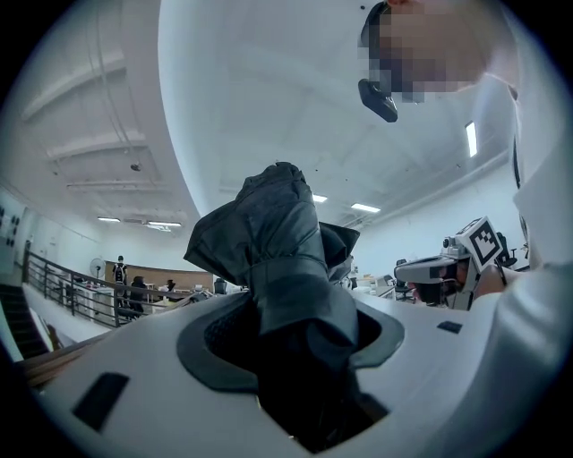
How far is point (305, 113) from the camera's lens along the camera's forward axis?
1.949 metres

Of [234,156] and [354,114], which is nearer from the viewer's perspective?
[354,114]

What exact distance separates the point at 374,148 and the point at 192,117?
354.6cm

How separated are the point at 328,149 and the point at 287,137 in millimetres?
962

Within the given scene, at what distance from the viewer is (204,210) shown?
207.2 centimetres

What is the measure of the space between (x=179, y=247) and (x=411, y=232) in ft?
29.854

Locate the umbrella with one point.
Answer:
(281, 260)

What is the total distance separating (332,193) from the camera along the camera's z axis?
171.28 inches

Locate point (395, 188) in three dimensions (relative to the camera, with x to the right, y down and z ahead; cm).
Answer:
(399.0, -142.8, 412.0)

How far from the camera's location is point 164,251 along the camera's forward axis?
436.1cm

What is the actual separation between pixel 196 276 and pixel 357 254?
712.3 cm

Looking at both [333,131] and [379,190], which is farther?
[379,190]

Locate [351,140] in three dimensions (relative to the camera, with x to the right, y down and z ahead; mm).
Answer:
(1393, -1874, 2487)

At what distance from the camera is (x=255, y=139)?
2.381 m

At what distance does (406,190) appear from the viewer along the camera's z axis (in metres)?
3.864

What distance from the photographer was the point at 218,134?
199.6 centimetres

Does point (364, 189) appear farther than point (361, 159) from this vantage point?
Yes

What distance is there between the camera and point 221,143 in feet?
7.610
